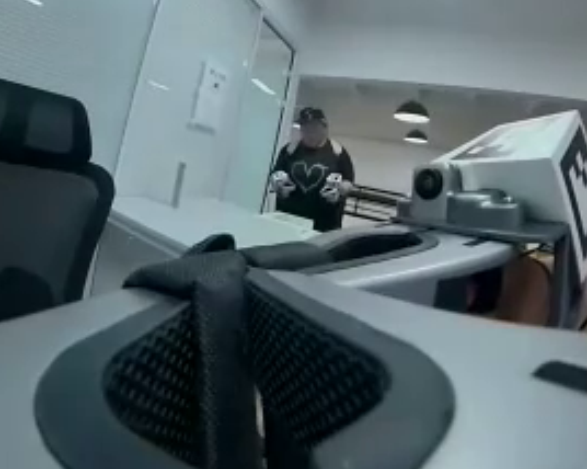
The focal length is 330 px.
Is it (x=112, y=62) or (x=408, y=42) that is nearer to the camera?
(x=112, y=62)

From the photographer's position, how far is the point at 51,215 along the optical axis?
62.8 cm

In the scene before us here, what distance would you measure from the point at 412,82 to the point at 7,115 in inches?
121.69

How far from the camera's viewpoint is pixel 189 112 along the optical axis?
71.54 inches

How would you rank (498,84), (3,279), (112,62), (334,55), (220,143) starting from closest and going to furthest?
1. (3,279)
2. (112,62)
3. (220,143)
4. (498,84)
5. (334,55)

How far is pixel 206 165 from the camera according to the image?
2.172 m

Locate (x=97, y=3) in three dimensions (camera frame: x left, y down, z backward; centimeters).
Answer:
(83.0, -93.4, -100.0)

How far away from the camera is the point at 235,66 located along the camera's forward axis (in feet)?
6.914

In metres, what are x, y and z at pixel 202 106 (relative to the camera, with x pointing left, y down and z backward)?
(0.568, -0.789, -1.919)

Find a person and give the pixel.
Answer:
(305, 174)

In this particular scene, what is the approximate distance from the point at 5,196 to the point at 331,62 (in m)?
3.095

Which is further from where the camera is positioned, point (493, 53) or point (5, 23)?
point (493, 53)

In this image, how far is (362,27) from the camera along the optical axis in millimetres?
2784

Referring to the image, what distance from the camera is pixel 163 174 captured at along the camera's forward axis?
1.788 metres

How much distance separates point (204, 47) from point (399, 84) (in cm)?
196.4

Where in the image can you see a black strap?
(235, 437)

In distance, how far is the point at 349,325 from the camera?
8.3cm

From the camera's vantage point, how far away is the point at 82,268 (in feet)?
2.223

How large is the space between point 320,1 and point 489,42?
1697 millimetres
